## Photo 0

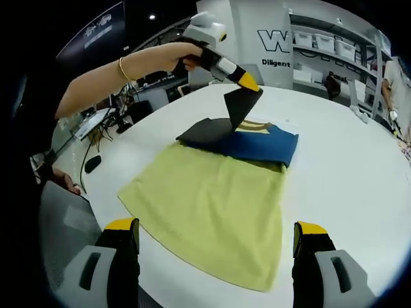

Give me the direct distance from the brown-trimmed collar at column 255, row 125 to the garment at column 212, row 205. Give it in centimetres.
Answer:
Approximately 30.0 cm
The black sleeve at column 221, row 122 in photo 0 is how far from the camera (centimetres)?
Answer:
Approximately 46.2 cm
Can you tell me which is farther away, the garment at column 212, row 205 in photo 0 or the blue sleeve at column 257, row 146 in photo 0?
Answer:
The blue sleeve
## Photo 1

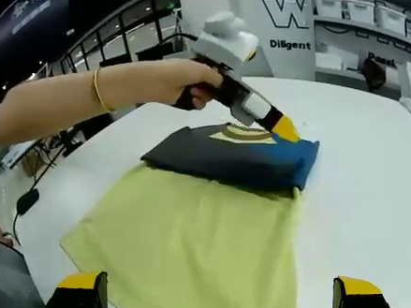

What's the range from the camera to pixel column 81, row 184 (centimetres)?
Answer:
Approximately 41.0 cm
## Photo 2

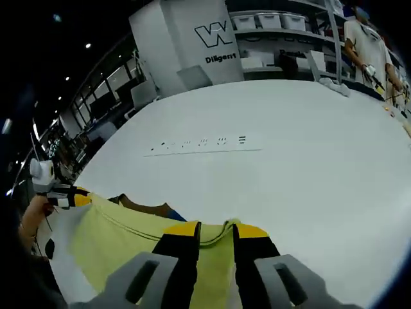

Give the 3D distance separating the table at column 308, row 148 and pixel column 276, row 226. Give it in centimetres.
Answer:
Approximately 16.5 cm
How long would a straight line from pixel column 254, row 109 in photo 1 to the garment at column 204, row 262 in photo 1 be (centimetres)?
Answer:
Approximately 18.1 cm
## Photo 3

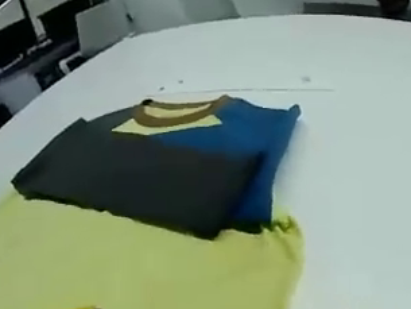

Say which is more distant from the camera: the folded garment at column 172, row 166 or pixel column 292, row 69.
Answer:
Pixel column 292, row 69
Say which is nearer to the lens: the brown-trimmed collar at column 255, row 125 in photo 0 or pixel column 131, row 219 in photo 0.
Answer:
Pixel column 131, row 219 in photo 0
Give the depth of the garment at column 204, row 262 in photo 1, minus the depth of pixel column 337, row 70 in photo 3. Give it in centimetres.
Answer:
-20.8 cm
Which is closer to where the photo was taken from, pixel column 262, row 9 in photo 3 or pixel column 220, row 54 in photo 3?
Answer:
Pixel column 220, row 54 in photo 3
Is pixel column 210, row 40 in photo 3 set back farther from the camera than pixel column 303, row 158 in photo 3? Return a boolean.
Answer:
True
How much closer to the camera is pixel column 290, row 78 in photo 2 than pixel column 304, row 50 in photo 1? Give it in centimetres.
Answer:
75.3 cm
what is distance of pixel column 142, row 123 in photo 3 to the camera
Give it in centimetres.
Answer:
Approximately 36.8 cm
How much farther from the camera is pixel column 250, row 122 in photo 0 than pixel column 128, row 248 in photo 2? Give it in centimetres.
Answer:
29.6 cm
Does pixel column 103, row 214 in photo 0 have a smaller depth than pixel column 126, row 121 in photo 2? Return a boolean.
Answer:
True
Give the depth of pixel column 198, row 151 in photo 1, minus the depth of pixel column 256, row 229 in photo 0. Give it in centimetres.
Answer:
21.5 cm
